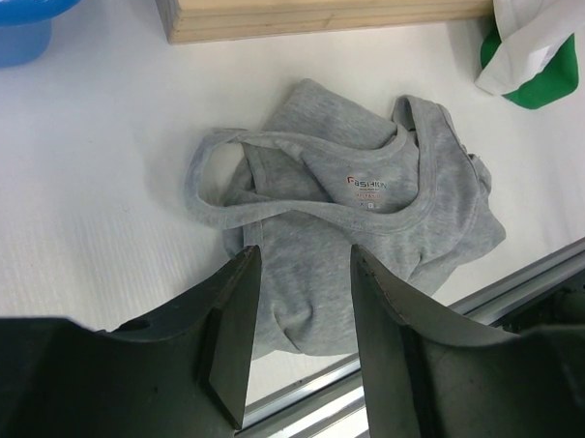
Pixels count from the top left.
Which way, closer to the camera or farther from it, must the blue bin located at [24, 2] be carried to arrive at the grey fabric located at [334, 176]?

farther

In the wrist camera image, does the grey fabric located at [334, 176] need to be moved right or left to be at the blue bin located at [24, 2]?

left

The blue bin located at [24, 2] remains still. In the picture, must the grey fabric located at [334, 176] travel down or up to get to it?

up

